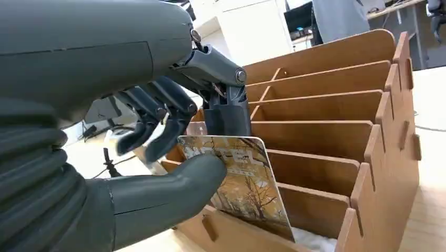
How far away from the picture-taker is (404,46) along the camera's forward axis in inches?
6.14

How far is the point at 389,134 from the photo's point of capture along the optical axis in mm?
139

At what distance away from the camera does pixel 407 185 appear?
6.80 inches

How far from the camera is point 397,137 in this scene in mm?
150

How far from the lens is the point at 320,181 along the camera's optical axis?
14.3 cm

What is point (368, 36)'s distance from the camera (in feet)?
0.564

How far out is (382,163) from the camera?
129 mm

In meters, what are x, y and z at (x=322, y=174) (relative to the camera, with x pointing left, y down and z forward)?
(-0.058, 0.027, 0.139)

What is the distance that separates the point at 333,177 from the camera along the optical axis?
0.135 m

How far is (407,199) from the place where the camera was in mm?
174
